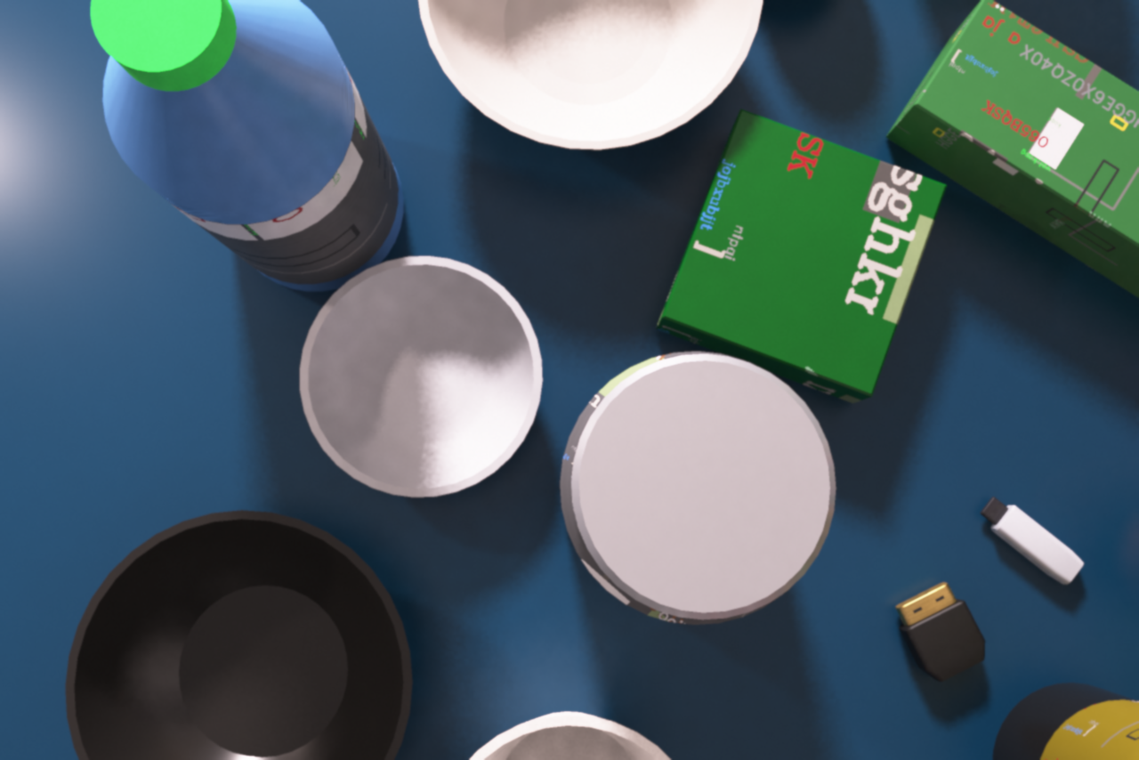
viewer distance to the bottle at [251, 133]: 30.7 centimeters.
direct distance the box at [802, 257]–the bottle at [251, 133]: 20.2 centimeters.
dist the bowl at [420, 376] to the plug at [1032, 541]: 23.2 centimeters.
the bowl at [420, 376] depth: 44.2 centimeters.
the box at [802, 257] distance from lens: 42.2 centimeters.
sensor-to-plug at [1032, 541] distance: 43.3 centimeters.
